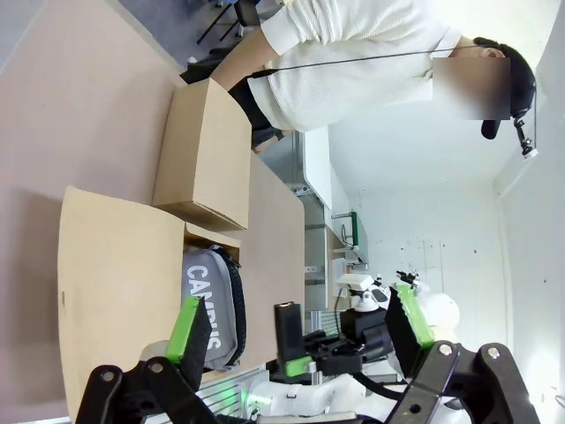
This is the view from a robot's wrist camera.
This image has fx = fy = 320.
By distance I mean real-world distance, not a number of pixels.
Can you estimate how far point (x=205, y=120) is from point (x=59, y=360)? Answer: 0.4 meters
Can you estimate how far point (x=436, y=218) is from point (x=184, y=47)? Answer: 3.1 meters
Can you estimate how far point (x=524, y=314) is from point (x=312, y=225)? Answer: 2.4 meters
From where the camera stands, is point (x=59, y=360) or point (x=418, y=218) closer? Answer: point (x=59, y=360)
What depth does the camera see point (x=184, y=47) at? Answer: 1.9 meters
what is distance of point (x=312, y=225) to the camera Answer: 3.0 meters
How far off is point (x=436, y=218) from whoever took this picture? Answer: 3.4 meters
